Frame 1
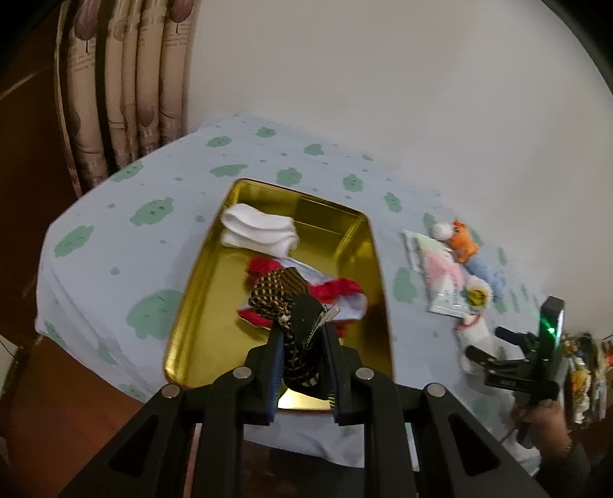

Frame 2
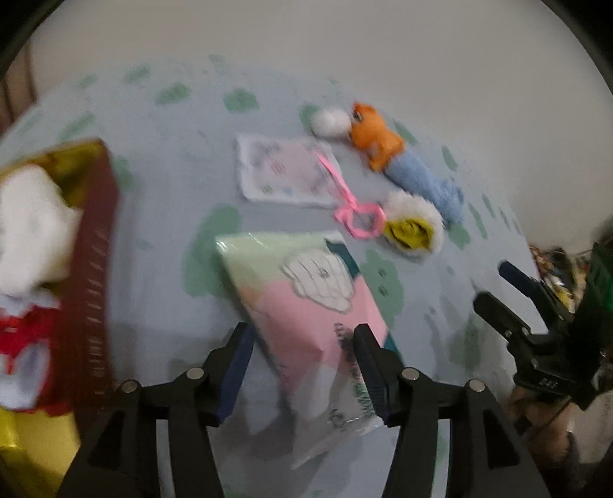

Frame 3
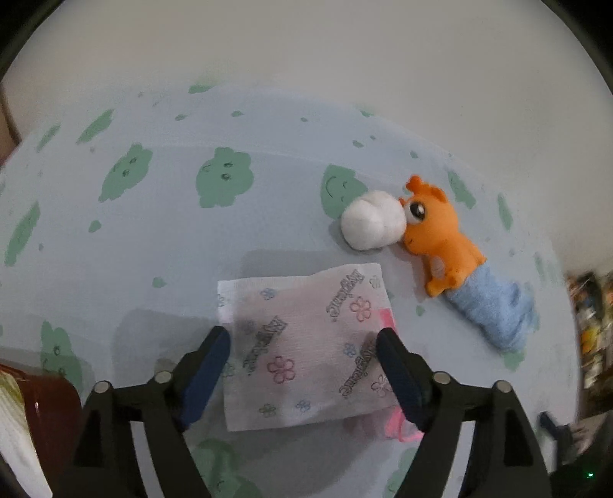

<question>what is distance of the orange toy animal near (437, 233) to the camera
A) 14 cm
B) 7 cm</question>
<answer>A) 14 cm</answer>
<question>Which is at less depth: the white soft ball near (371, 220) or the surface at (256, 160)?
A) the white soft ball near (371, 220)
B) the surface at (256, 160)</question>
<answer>A) the white soft ball near (371, 220)</answer>
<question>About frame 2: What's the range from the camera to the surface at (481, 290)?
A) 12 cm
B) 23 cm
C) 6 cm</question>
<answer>B) 23 cm</answer>
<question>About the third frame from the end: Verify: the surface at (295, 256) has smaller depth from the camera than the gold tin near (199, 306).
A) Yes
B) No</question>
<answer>B) No</answer>
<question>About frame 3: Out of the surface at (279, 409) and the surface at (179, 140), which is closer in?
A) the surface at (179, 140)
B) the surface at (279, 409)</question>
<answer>B) the surface at (279, 409)</answer>
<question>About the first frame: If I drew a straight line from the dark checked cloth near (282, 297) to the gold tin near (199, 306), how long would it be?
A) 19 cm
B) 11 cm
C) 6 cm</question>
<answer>B) 11 cm</answer>
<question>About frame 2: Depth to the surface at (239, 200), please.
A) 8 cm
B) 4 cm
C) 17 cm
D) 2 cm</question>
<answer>C) 17 cm</answer>
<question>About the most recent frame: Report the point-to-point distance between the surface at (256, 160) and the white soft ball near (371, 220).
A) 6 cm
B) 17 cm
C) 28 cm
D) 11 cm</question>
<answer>D) 11 cm</answer>
